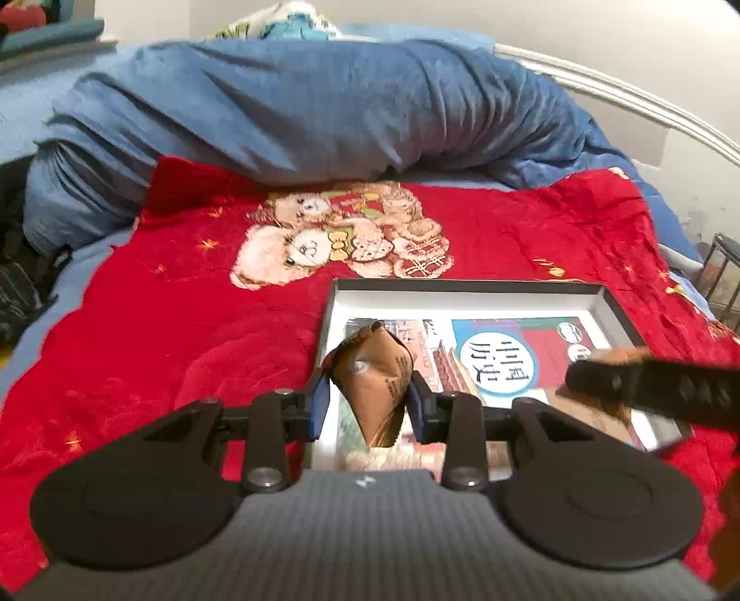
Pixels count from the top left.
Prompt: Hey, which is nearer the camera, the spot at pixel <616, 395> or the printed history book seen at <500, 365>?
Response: The spot at pixel <616, 395>

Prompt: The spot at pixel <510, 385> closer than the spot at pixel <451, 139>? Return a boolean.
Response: True

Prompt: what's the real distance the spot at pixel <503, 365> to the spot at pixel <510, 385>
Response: About 2.4 centimeters

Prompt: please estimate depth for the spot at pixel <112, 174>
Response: About 43.0 centimeters

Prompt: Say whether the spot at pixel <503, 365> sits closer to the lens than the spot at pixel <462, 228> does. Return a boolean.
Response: True

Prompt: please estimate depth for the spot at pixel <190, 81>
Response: About 42.8 centimeters

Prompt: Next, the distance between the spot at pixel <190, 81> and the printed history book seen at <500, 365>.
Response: About 59.5 centimeters

